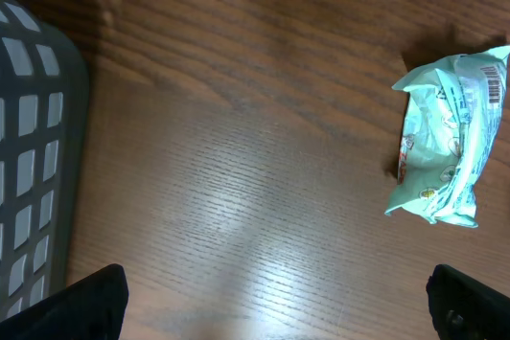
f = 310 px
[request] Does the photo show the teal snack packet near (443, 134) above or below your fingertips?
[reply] above
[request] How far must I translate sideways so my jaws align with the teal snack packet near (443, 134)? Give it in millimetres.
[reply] right by 107 millimetres
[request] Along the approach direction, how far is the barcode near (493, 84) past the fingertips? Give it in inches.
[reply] 4.9 inches
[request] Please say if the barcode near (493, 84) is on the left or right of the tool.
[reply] right
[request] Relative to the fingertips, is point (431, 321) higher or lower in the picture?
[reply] lower
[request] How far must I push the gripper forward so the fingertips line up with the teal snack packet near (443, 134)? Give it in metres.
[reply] 0.116 metres
